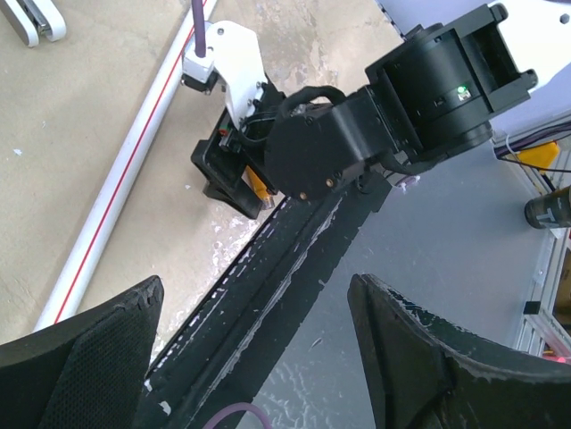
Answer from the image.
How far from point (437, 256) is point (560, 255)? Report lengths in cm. 42.9 cm
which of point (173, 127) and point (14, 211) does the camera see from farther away point (173, 127)
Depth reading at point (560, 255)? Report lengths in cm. 85.3 cm
